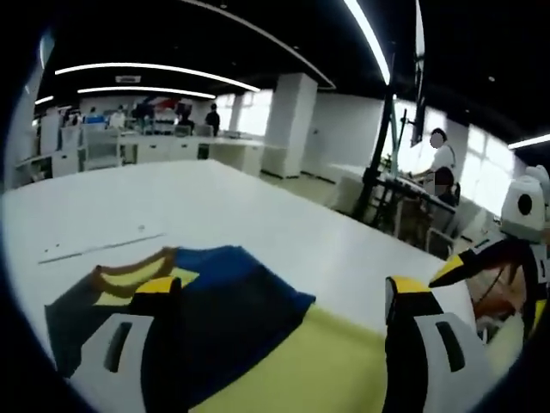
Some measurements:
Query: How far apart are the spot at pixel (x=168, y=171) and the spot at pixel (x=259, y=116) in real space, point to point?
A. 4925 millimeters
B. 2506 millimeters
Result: A
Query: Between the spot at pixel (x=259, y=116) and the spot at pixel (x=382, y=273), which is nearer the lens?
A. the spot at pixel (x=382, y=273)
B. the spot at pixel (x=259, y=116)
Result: A
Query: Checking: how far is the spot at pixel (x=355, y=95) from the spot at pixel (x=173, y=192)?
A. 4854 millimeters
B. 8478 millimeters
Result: A
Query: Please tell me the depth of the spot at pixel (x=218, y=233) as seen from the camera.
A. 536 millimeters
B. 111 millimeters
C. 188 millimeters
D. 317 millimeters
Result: D
